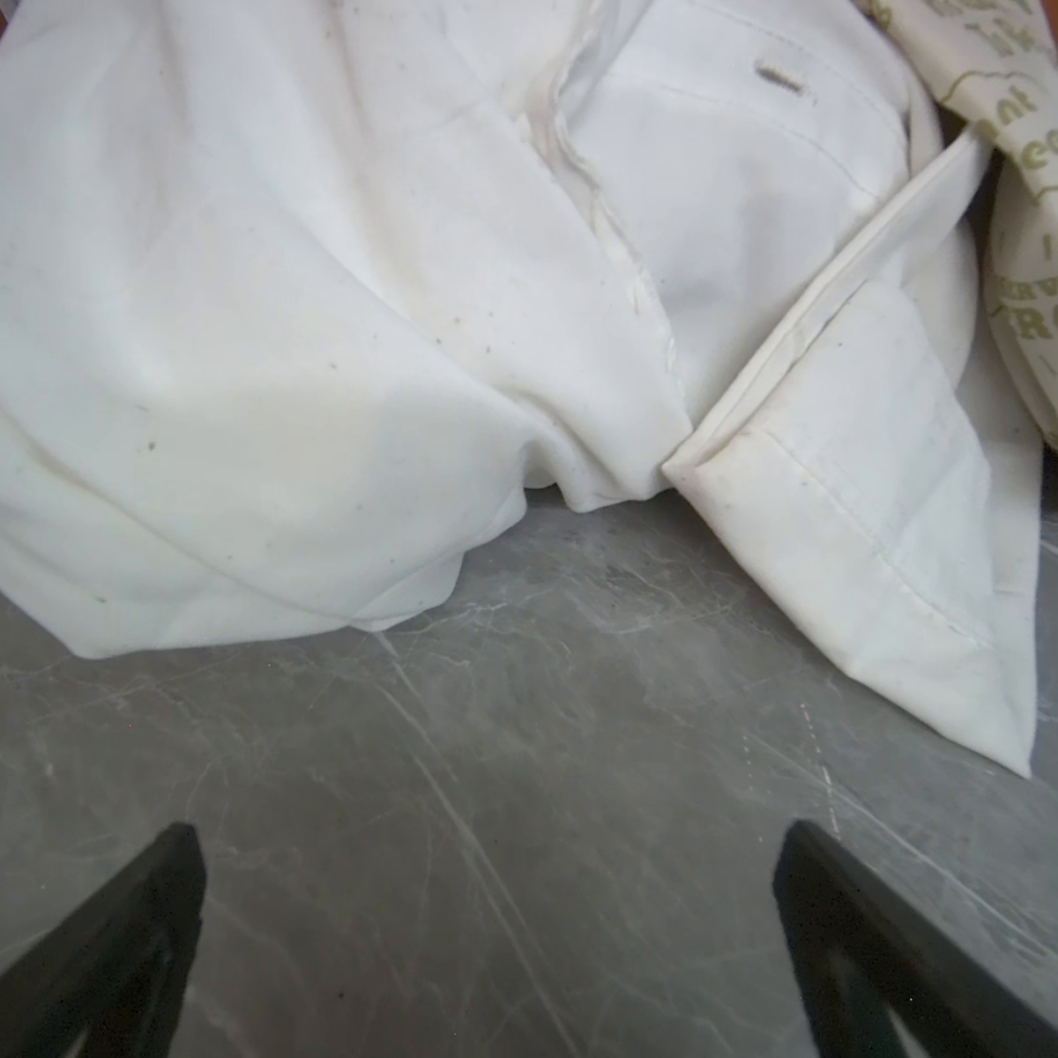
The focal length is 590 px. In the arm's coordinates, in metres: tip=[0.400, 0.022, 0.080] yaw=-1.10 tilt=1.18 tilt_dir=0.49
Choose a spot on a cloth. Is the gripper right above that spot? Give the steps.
Cloth: at (253, 280)
Spot straight below the gripper: (505, 935)
Gap right in the image ≈ -0.048 m
Gap up in the image ≈ 0.094 m
Image right, in the arm's axes = (cos(yaw), sin(yaw)) = (cos(-1.10), sin(-1.10)) = (0.454, -0.891)
Image up, in the arm's axes = (-sin(yaw), cos(yaw)) = (0.891, 0.454)
Move = gap right · image right + gap up · image up = -0.048 · (0.454, -0.891) + 0.094 · (0.891, 0.454) = (0.062, 0.085) m
New position = tip + move = (0.400, 0.022) + (0.062, 0.085) = (0.462, 0.107) m
Length of the move = √(0.062² + 0.085²) = 0.105 m
Lined up (within 0.02 m)? 0.105 ≥ 0.02, so no
